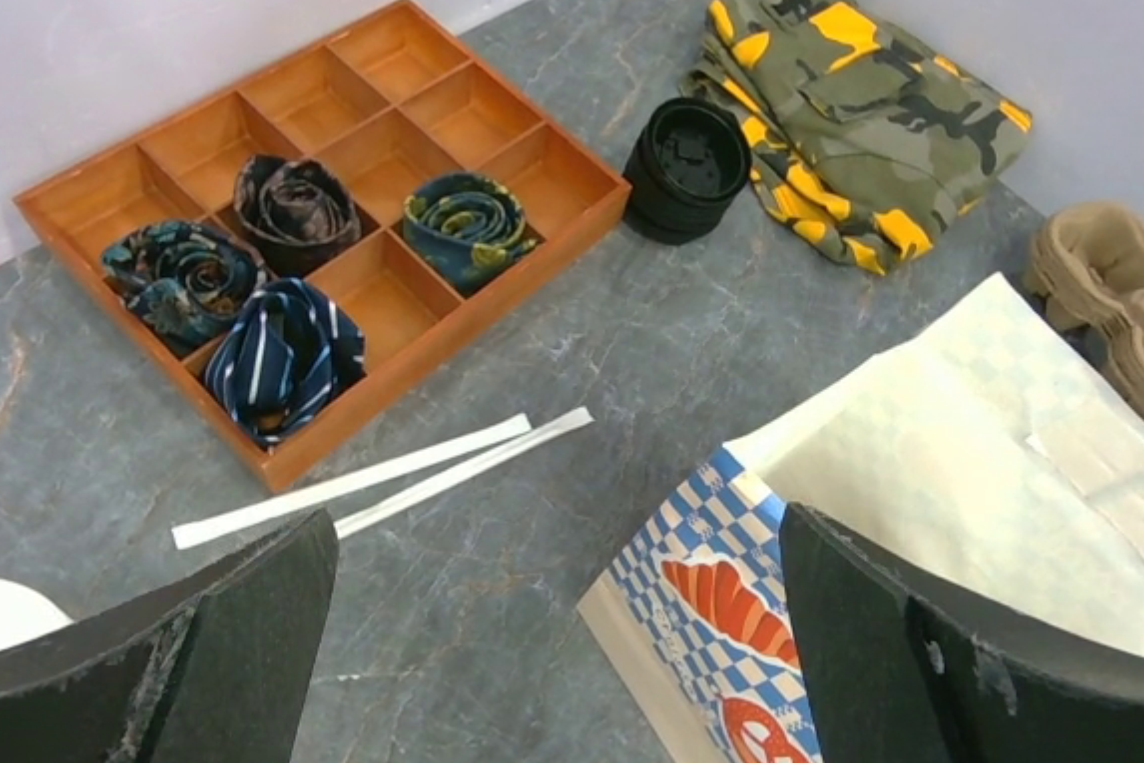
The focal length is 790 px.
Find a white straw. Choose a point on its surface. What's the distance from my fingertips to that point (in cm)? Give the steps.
Where the fingertips would meet: at (555, 526), depth ≈ 14.9 cm
White straw: at (190, 534), depth ≈ 48.9 cm
Ahead = object depth - fingertip depth = 48.9 - 14.9 = 34.0 cm
Right of the fingertips ≈ -23.3 cm
Down from the fingertips ≈ 4.8 cm
Straight-line distance = √(ahead² + right² + down²) = √(34.0² + (-23.3)² + 4.8²) = 41.5 cm
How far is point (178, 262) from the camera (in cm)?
48.9
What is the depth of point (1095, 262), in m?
0.678
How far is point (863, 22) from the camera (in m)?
0.750
